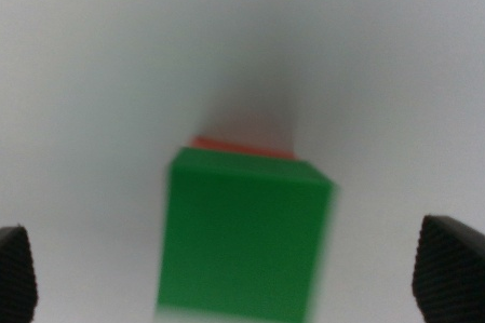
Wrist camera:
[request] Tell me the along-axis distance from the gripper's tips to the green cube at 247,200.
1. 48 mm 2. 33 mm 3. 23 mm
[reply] 2
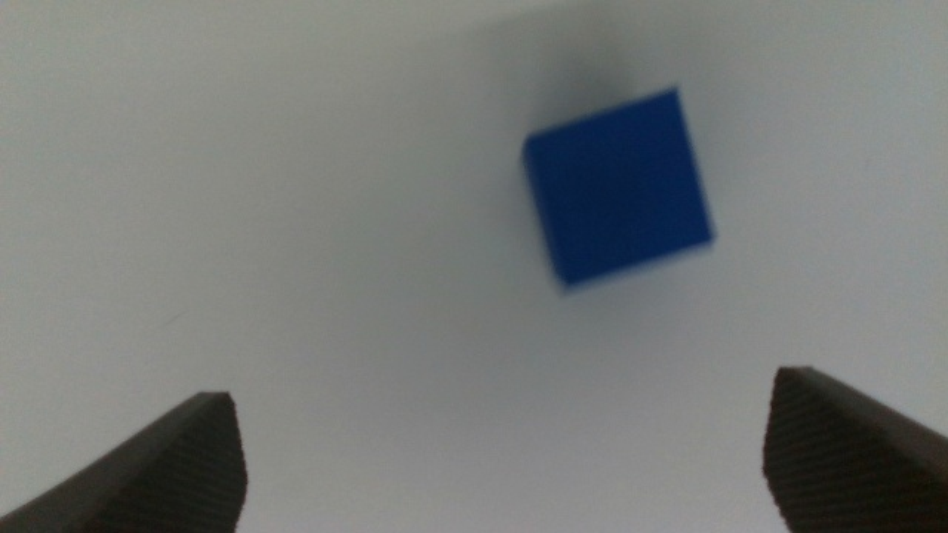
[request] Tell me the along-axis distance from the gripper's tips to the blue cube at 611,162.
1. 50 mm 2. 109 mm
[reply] 2
